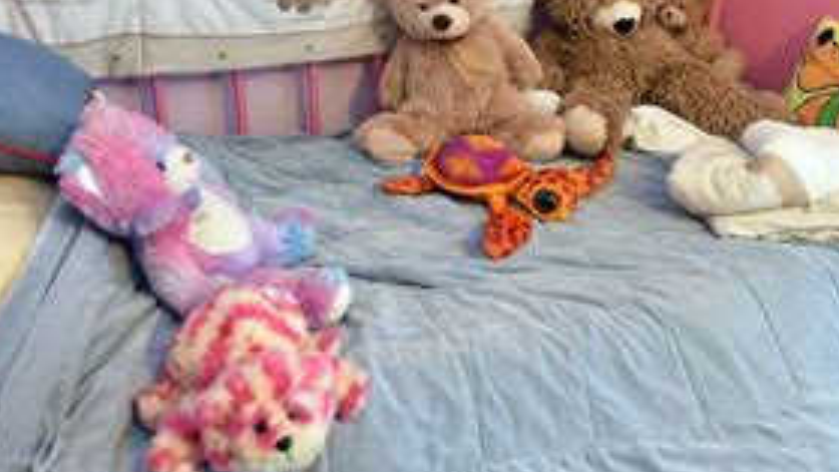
Which has the lower depth value, the folded white towel located at (822, 193) or the pink stuffed animal located at (187, 217)? Answer: The pink stuffed animal
Tell me the actual length of the pink stuffed animal located at (187, 217). Answer: ~39 cm
